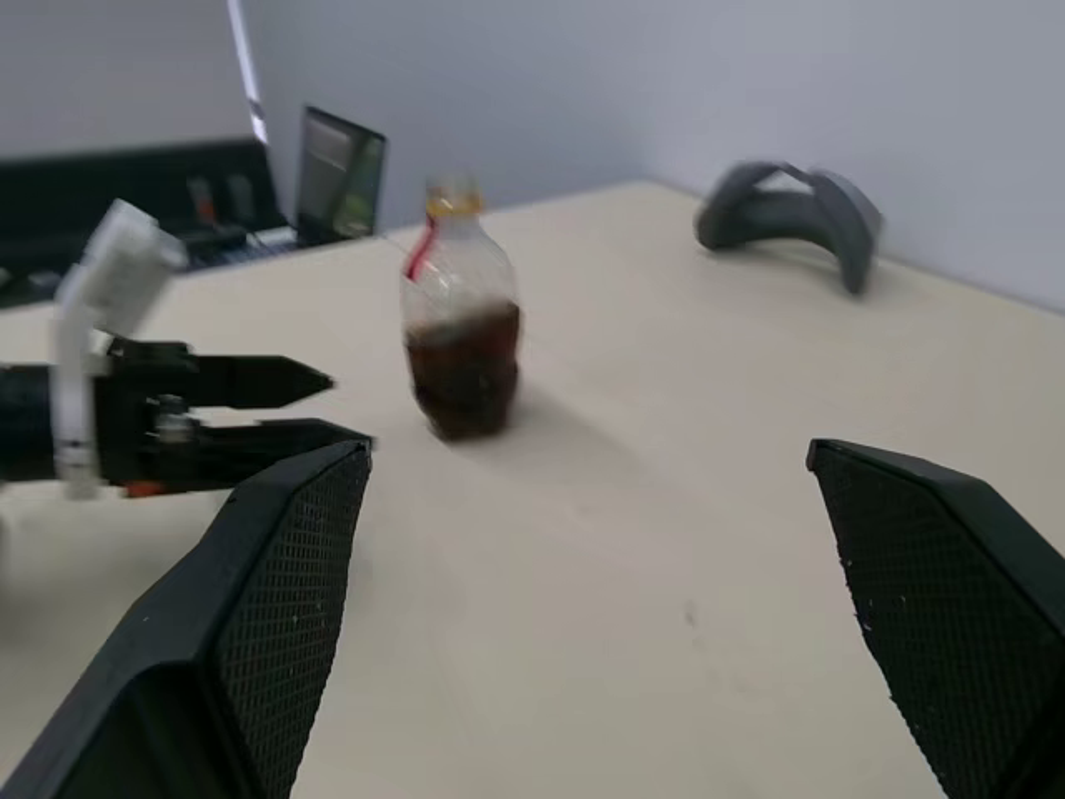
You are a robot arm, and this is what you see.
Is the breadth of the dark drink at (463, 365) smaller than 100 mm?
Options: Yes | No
Yes
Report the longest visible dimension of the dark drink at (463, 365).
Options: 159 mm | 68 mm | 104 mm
159 mm
